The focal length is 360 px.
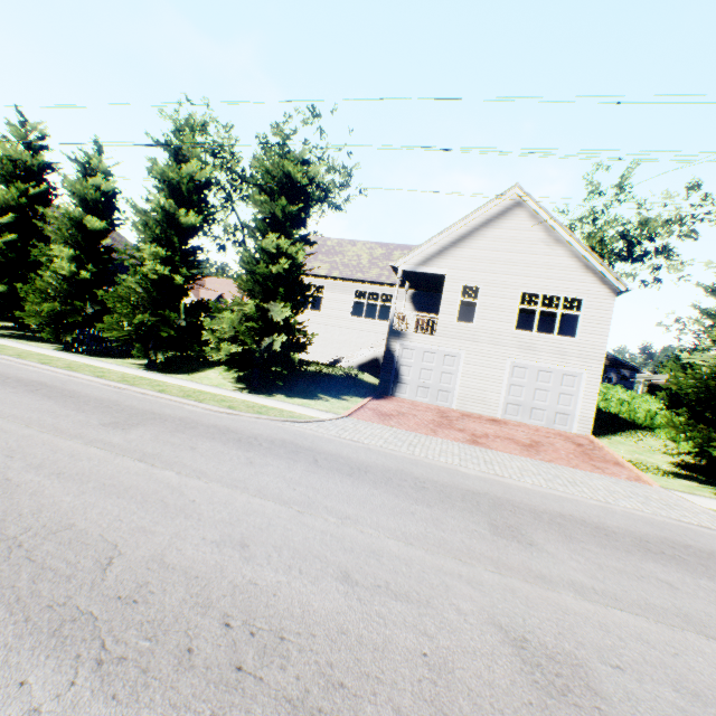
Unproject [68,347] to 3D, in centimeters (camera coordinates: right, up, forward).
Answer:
(-1522, 56, 1884)

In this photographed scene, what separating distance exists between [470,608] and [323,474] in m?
3.65

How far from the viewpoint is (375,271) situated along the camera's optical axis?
2552 cm

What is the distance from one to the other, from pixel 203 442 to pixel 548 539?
6.70 m

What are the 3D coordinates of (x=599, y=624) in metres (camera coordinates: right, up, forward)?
(2.60, -2.88, 3.86)

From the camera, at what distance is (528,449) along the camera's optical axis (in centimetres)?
1288

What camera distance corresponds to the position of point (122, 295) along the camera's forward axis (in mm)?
16609

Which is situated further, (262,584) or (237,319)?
(237,319)

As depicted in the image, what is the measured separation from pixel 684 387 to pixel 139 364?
22978mm

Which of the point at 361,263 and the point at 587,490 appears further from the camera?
the point at 361,263

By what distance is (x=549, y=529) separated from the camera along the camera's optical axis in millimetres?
6176

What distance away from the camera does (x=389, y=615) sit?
11.3ft

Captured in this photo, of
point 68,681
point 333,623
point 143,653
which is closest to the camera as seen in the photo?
point 68,681

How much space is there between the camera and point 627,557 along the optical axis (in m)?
5.60

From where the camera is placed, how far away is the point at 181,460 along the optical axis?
20.9 ft

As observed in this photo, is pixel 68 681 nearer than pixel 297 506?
Yes

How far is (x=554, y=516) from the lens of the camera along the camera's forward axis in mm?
6848

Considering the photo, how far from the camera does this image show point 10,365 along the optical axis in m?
12.3

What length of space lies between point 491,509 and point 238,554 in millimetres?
4683

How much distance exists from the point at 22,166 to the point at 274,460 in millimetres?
24651

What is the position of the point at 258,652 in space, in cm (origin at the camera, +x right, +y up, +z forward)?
(-78, -231, 280)

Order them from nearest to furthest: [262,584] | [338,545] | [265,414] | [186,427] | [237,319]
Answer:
[262,584]
[338,545]
[186,427]
[265,414]
[237,319]

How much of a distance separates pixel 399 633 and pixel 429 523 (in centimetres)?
248
